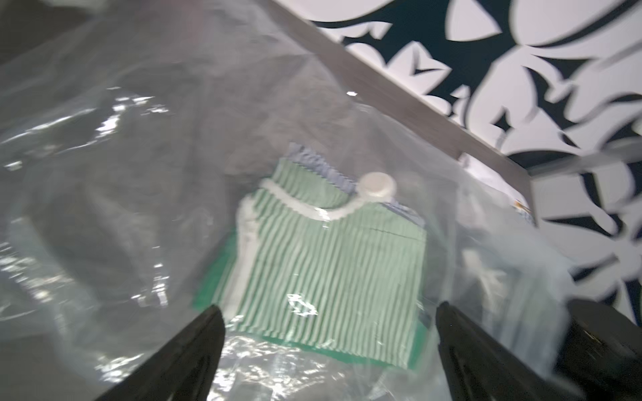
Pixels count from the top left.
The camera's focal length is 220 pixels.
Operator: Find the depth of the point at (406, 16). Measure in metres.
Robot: ~0.427 metres
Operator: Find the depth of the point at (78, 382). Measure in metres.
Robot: ~0.196 metres
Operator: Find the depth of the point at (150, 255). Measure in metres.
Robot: ~0.239 metres
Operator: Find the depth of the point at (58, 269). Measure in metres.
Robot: ~0.206 metres
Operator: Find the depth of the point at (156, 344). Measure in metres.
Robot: ~0.225 metres
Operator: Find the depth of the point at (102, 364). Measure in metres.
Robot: ~0.205 metres
